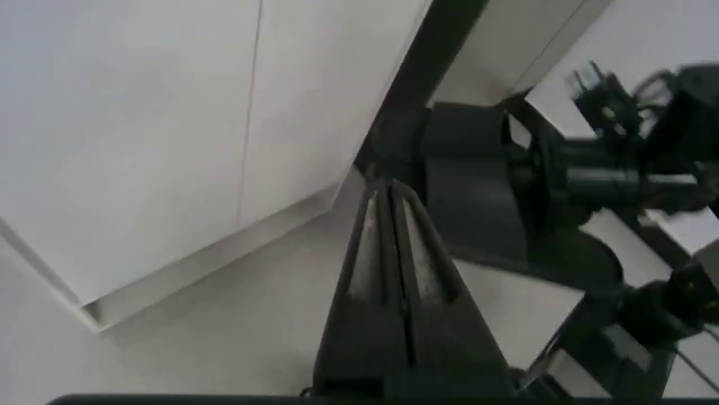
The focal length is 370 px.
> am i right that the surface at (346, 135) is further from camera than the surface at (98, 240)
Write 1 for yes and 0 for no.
1
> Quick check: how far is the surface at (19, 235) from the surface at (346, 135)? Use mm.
325 mm.
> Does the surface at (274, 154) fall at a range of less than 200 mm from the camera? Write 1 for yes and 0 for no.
0
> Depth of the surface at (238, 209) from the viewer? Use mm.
393 mm.
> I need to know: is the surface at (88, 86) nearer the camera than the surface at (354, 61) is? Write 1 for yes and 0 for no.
1
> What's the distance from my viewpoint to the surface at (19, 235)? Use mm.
233 mm.
